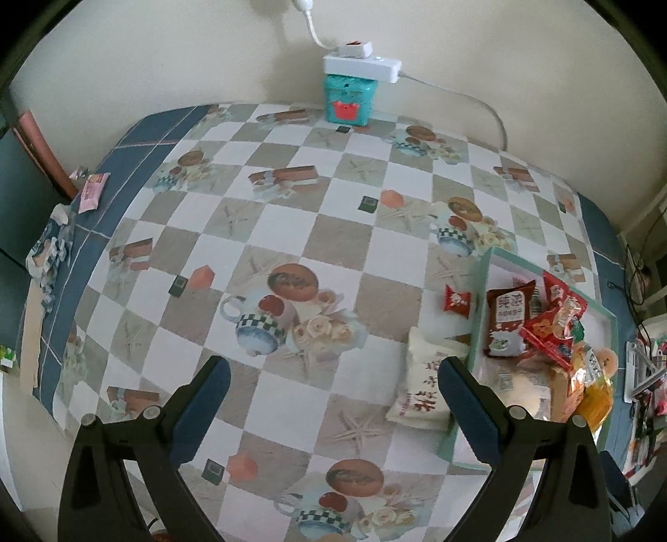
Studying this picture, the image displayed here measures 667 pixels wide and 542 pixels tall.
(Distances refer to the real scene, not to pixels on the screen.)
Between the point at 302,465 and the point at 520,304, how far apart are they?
0.256m

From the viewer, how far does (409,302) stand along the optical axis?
0.820 ft

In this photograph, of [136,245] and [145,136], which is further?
[145,136]

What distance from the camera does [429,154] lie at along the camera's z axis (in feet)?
1.128

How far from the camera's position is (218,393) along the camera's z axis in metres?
0.091

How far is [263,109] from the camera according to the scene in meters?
0.392

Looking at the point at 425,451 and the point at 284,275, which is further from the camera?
the point at 284,275

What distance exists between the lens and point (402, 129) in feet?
1.213

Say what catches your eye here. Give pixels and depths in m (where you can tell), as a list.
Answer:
- teal box (350,98): 0.315 m
- pink packet (94,192)
- small red candy (457,300): 0.232 m
- shallow teal-rimmed tray (482,309): 0.216 m
- white power strip (363,67): 0.268 m

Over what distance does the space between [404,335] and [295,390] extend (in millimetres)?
114

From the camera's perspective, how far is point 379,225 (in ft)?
0.936

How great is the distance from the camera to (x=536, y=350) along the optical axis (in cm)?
18.0

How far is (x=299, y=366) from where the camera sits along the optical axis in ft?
0.740

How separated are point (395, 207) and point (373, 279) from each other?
0.342 ft

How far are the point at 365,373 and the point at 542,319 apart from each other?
6.95 inches

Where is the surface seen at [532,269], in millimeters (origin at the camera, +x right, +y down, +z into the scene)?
(244, -20, 243)

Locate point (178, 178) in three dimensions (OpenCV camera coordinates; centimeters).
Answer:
(-24.1, -16.9, 32.3)

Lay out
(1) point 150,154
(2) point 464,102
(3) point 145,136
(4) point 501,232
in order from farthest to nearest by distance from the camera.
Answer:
(3) point 145,136, (1) point 150,154, (2) point 464,102, (4) point 501,232
